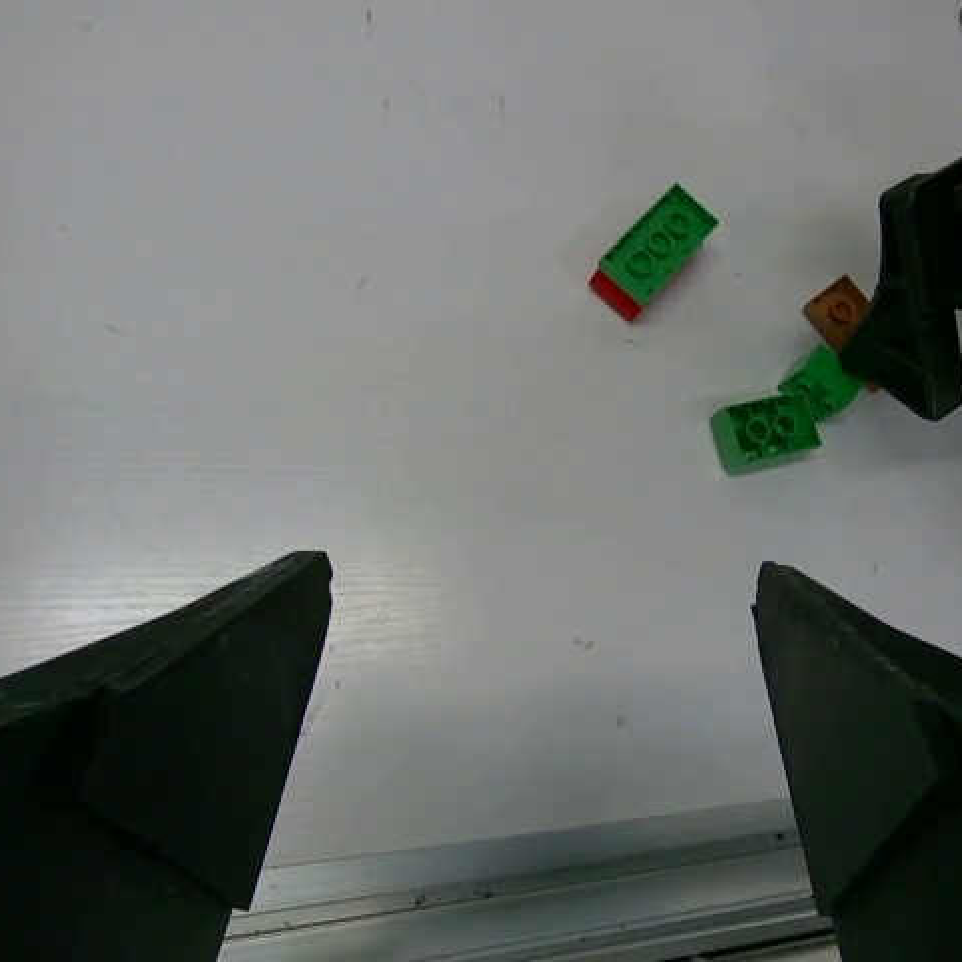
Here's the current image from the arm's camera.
Width across the green block at (670, 235), please. I need it in centimeters. Round it.
~3 cm.
how far away is the green lego at (830, 389) from the camera in this shot
I need it in centimeters. Round it.
~40 cm.
How far away does the green block at (670, 235) sit from the point where this was shot? I need it in centimeters. Round it.
~40 cm.
